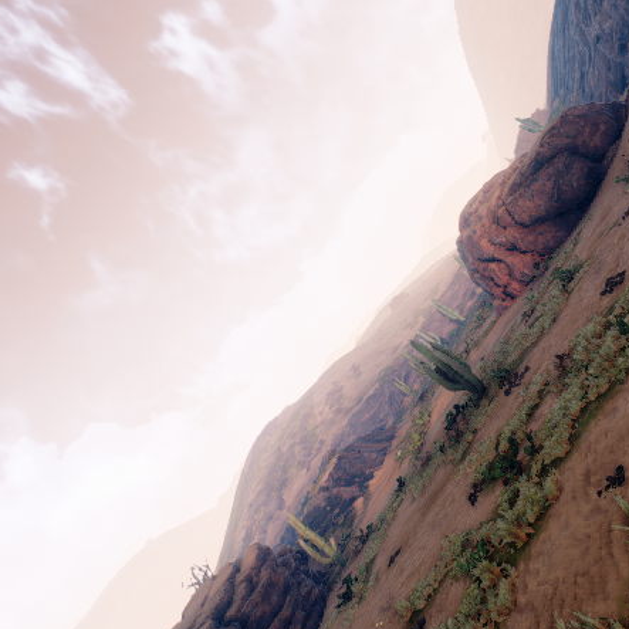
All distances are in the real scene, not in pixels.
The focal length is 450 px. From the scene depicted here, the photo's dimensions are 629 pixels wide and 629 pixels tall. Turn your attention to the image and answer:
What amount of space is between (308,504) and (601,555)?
1348 inches

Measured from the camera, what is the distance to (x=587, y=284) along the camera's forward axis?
1134 centimetres

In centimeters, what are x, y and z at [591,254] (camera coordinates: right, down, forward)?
(822, -180, 1281)

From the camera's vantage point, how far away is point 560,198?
18623 mm

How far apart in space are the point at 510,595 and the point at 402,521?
999cm

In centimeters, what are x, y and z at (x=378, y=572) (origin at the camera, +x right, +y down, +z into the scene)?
(201, 761, 1460)

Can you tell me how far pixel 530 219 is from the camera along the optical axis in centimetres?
1980

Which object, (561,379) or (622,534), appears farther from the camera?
(561,379)

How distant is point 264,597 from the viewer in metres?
20.6

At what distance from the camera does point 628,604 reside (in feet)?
13.1

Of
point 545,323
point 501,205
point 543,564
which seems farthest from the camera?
point 501,205

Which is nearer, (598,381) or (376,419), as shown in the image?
(598,381)

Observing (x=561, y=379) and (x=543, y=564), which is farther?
(x=561, y=379)

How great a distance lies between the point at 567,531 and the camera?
583 cm

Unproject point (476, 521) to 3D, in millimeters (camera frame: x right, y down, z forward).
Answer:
(3196, 3947, 9208)

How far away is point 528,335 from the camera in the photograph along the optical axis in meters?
14.1

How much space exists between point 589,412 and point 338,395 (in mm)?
71031

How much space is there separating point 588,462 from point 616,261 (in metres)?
5.99

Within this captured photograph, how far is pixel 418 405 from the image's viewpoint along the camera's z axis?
4009cm

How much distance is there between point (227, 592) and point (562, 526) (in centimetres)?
1998

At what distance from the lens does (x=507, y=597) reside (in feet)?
20.1

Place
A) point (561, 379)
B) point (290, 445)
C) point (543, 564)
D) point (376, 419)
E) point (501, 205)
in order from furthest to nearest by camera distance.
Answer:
point (290, 445), point (376, 419), point (501, 205), point (561, 379), point (543, 564)

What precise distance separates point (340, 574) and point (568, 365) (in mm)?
17344
